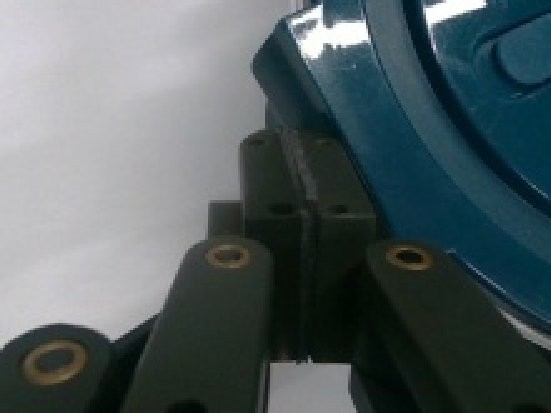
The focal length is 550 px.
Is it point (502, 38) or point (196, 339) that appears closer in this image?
point (196, 339)

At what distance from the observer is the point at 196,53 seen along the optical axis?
161 millimetres

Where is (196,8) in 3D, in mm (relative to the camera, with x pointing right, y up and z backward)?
(-24, 61, -164)

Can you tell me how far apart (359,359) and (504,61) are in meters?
0.062

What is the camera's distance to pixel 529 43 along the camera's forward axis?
0.342 ft

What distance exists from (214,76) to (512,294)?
0.338 ft

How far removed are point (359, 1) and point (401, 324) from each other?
0.207 ft

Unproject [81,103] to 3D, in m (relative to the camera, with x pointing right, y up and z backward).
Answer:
(-0.055, 0.029, -0.150)

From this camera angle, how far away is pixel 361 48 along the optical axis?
0.329 feet

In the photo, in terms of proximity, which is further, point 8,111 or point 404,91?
point 8,111

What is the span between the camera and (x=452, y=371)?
0.191 feet

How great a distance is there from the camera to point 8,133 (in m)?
0.144

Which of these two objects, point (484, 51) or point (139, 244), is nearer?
point (484, 51)

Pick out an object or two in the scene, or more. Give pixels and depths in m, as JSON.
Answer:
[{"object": "small oval vent button", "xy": [542, 46], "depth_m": 0.105}]

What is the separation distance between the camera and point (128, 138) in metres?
0.152

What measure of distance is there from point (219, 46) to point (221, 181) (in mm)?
42

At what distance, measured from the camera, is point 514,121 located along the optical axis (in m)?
0.103

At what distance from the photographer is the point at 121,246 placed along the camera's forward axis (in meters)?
0.146
